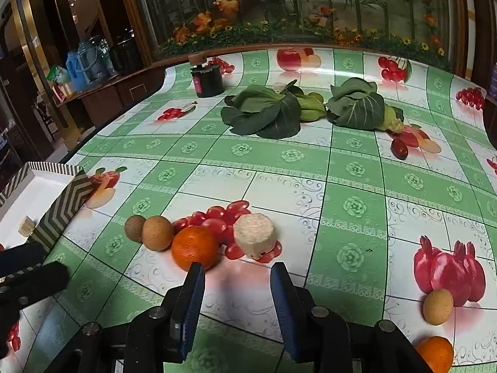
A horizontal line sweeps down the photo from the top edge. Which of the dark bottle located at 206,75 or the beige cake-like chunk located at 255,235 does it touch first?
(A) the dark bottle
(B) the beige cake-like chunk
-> (A)
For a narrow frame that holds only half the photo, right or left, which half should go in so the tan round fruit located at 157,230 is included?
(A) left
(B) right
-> (A)
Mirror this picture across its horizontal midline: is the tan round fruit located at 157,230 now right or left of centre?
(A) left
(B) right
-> (A)
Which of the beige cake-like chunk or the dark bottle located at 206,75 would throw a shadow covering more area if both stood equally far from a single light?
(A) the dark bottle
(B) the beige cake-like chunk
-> (A)
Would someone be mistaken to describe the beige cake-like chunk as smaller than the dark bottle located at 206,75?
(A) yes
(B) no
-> (B)
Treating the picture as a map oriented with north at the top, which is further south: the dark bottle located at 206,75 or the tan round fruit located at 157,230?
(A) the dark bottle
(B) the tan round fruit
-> (B)
